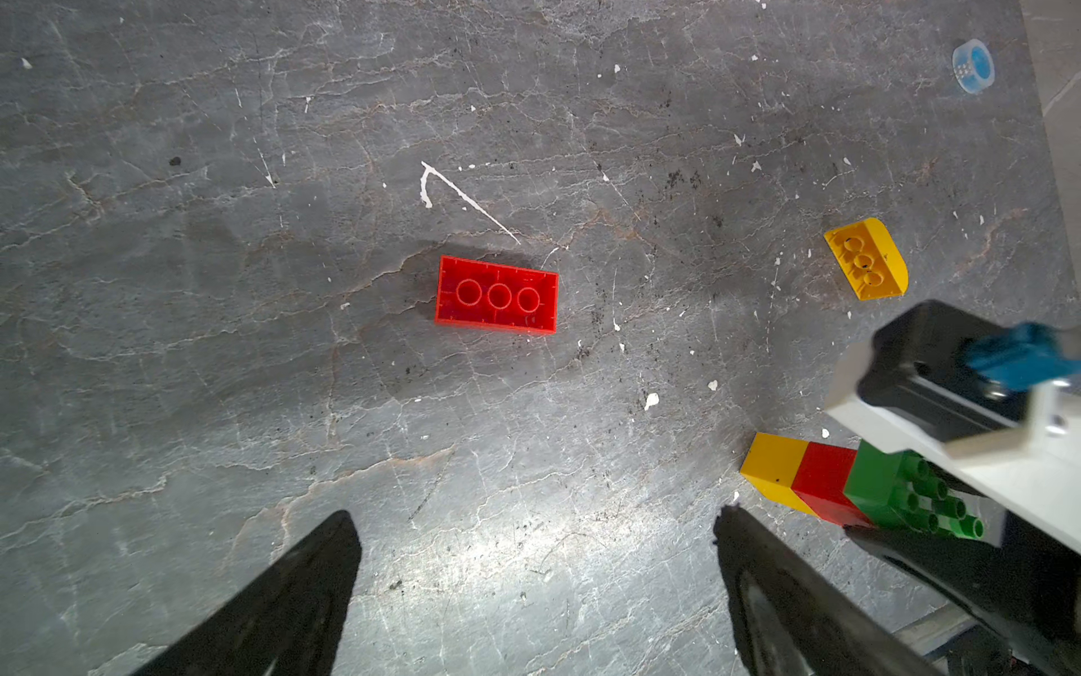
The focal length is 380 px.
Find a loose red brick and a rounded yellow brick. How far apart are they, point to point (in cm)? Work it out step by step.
Loose red brick: at (497, 295), depth ≈ 20.2 cm
Rounded yellow brick: at (866, 260), depth ≈ 30.6 cm
Difference in the image plane ≈ 28.9 cm
Depth difference = 30.6 − 20.2 = 10.4 cm
Distance = √(difference in the image plane² + depth difference²) = √(28.9² + 10.4²) = 30.7 cm
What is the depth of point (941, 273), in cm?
36.7
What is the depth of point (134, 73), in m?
0.175
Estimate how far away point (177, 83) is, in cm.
18.0
